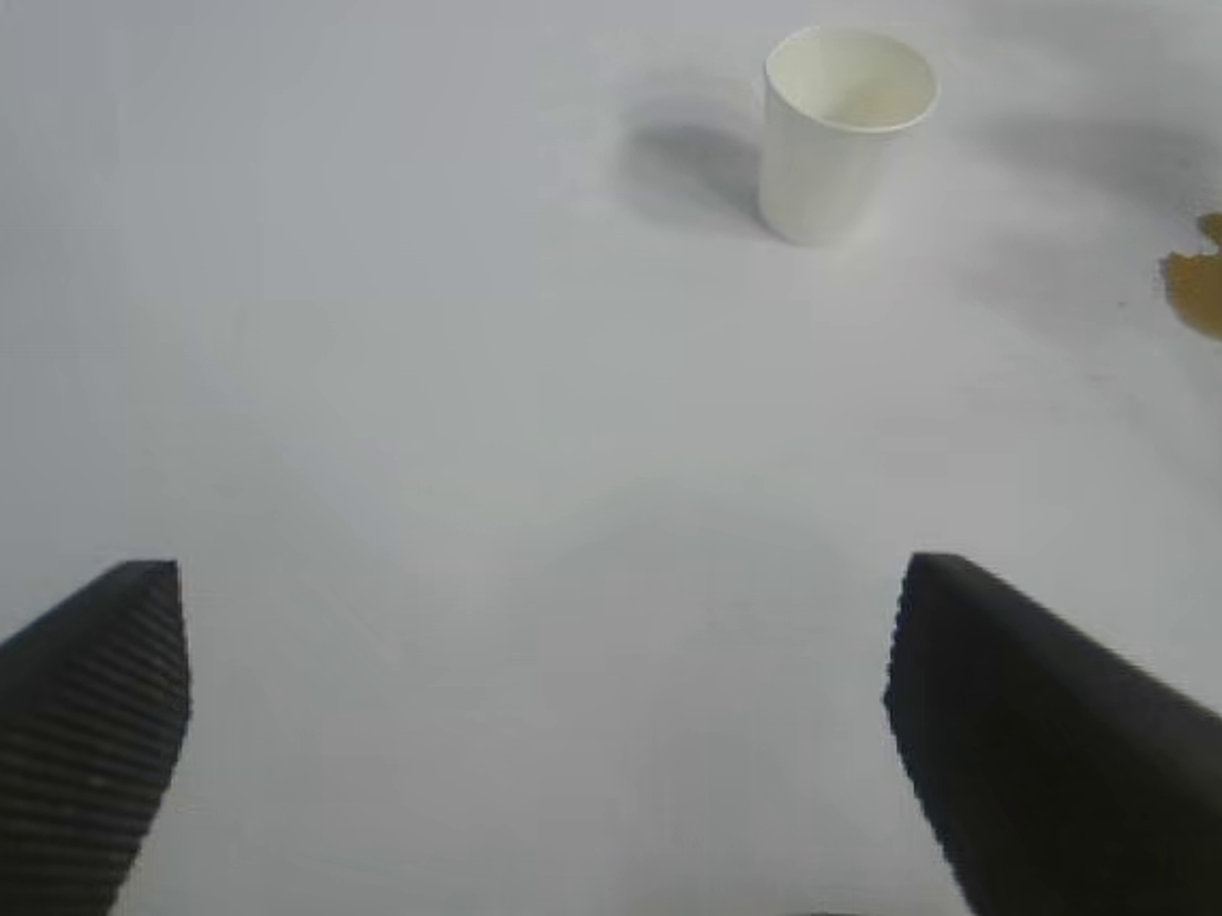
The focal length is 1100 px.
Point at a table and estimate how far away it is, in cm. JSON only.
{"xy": [281, 317], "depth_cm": 47.4}
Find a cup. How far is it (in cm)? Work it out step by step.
Pixel: (846, 131)
Endpoints: (840, 241), (853, 29)
Span in the image = √((853 - 840)² + (241 - 29)²) = 212 px
Actual span ≈ 9.3 cm
Distance = focal length × actual span / span in the image = 1100 × 9.3 / 212 = 48.3 cm
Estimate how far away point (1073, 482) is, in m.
0.43
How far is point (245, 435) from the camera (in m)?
0.44
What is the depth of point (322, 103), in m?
0.56
